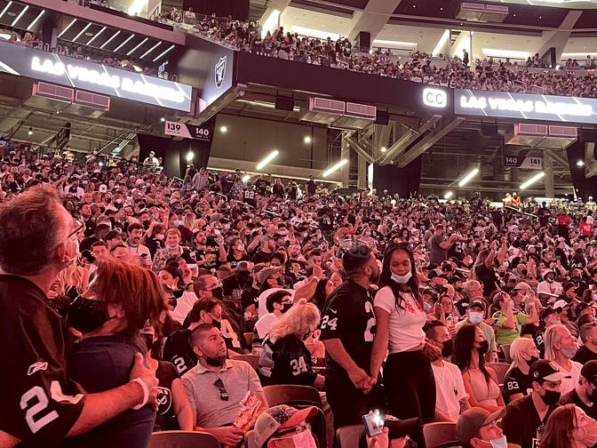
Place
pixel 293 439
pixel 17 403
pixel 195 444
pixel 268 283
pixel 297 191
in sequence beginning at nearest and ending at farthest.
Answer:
pixel 17 403
pixel 293 439
pixel 195 444
pixel 268 283
pixel 297 191

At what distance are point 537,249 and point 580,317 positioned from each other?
1013 centimetres

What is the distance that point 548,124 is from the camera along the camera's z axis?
96.1 ft

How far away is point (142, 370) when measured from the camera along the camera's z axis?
2.63 metres

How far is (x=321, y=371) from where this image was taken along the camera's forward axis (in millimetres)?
6733

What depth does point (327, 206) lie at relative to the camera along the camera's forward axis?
21907 mm

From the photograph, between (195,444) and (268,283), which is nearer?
(195,444)

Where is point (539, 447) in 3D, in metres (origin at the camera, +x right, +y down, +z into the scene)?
(1.39, 1.29, 4.43)

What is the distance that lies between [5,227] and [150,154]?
2715cm

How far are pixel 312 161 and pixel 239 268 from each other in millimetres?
25255

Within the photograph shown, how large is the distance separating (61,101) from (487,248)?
16104 millimetres

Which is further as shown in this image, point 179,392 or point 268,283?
point 268,283

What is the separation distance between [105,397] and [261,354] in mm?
3335

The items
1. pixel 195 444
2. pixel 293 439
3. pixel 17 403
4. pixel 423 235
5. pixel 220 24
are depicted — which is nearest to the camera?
pixel 17 403

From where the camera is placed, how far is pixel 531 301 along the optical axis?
32.9 feet

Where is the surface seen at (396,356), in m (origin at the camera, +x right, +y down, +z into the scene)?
(0.65, 0.87, 5.13)

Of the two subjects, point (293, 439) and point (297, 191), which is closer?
point (293, 439)

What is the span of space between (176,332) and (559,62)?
34.9 meters

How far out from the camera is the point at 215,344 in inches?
190

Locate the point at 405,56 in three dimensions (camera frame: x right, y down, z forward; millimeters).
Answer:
(5041, -7908, 35878)

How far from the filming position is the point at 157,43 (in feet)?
95.1

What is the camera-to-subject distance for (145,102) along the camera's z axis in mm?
26186

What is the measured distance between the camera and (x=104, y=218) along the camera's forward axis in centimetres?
1197
